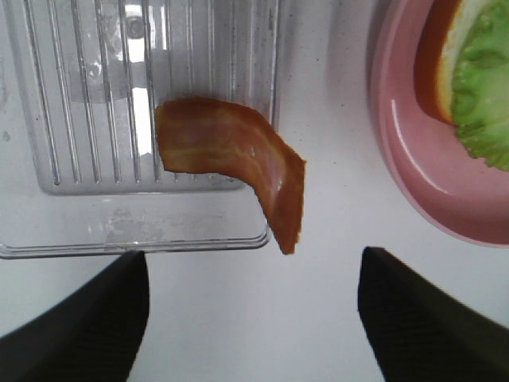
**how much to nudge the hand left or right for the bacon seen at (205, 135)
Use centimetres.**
2.5 cm to the left

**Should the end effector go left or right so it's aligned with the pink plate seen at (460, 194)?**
right

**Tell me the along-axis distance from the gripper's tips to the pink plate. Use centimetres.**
~12.8 cm

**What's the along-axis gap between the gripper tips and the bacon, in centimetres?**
~11.2 cm

